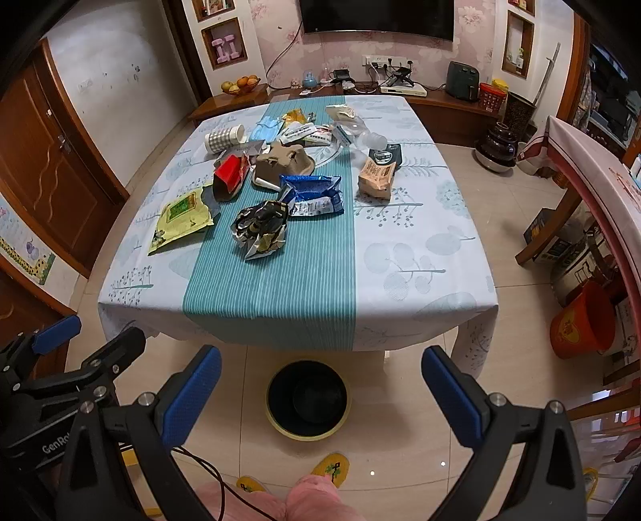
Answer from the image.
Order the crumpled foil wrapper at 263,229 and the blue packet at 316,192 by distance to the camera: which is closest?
The crumpled foil wrapper
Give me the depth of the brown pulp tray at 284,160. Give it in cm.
34.6 cm
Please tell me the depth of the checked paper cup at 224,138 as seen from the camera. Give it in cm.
42.8 cm
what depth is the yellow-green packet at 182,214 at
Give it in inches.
13.4 in
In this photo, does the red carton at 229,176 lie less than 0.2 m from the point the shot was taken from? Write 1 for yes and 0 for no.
0
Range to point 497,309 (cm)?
24.7 cm
